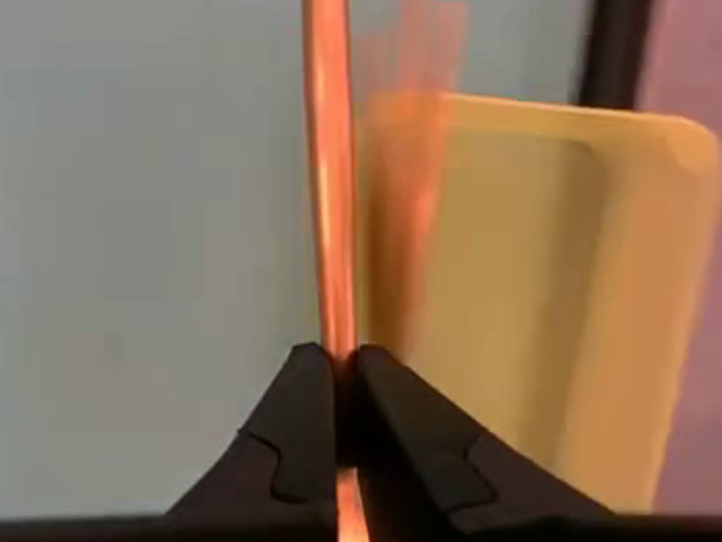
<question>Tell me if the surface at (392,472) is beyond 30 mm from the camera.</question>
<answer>yes</answer>
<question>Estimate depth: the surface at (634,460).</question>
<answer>about 282 mm</answer>
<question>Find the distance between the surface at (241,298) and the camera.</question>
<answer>about 295 mm</answer>
